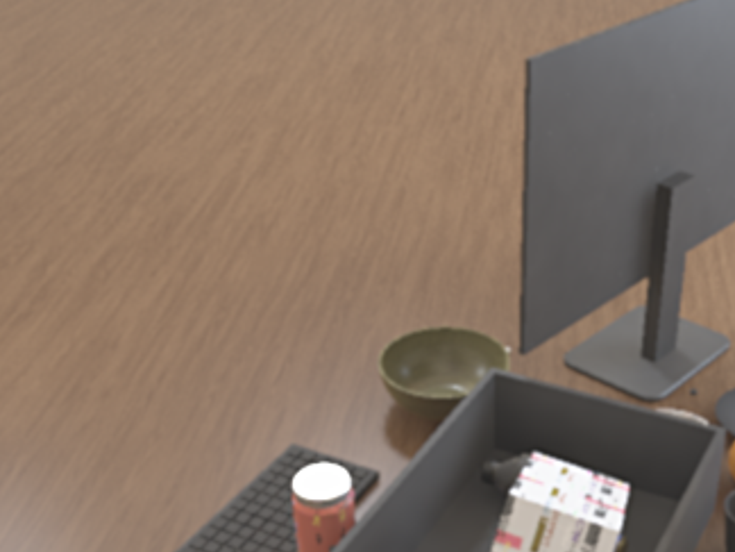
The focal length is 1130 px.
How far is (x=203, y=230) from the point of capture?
2.04m

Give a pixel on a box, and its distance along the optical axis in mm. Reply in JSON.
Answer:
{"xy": [561, 521], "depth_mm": 1033}

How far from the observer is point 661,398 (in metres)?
1.50

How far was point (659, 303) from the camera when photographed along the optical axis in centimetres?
153.2

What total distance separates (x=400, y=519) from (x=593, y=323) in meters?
0.60

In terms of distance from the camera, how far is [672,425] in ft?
4.18

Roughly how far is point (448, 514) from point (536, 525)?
0.30m

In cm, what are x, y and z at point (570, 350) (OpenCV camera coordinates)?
(29.4, 10.7, 161.6)

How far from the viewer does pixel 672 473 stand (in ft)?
4.28

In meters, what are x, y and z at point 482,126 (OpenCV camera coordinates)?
(0.247, -0.317, 2.434)

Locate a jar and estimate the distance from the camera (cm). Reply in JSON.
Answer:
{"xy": [320, 516], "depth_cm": 115.7}

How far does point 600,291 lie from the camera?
1.45 m

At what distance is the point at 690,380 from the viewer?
154.9cm

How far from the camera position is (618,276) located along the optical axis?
147.3cm

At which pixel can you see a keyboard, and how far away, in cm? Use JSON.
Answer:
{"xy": [241, 548], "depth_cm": 127.7}
